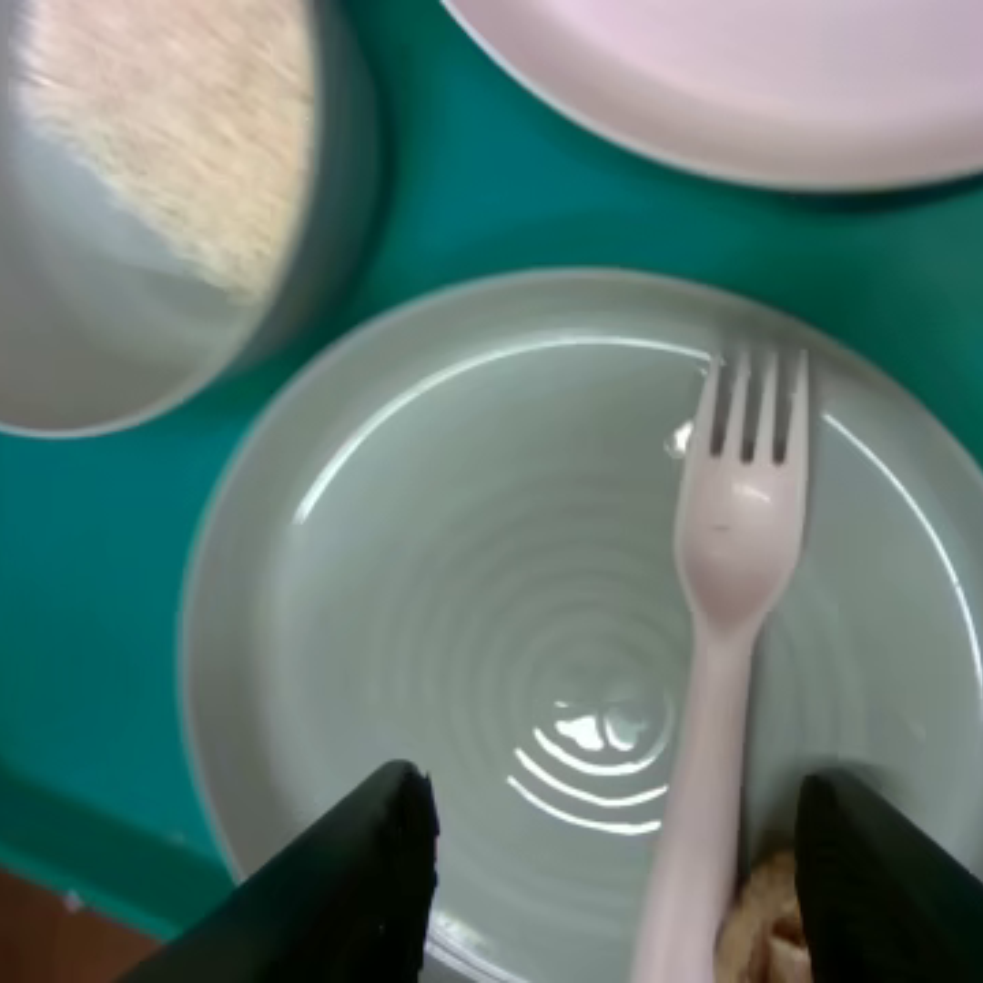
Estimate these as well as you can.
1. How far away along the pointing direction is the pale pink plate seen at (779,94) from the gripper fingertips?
11.1 centimetres
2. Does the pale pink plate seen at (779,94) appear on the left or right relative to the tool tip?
right
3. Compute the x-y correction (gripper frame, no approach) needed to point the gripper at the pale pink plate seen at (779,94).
3.1 centimetres right and 6.9 centimetres up
